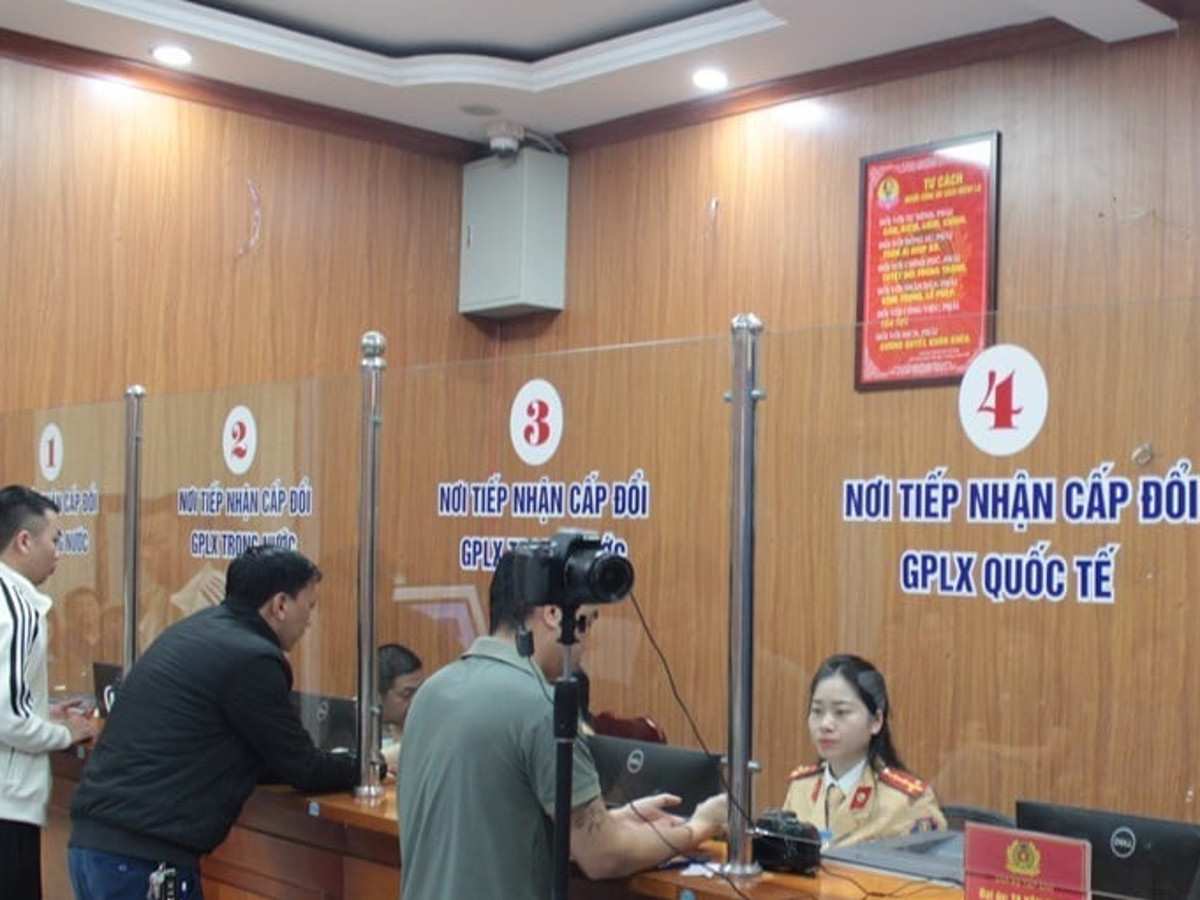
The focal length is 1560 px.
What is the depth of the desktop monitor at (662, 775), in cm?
284.4
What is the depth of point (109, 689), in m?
4.180
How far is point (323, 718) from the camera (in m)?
3.535
